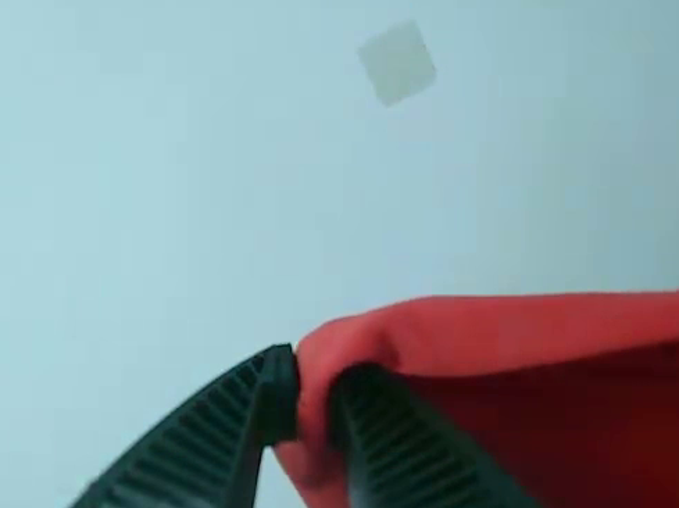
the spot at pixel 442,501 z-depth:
0.087 m
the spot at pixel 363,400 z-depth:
0.117 m
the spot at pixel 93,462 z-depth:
0.608 m
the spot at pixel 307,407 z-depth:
0.124 m
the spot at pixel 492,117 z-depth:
0.616 m
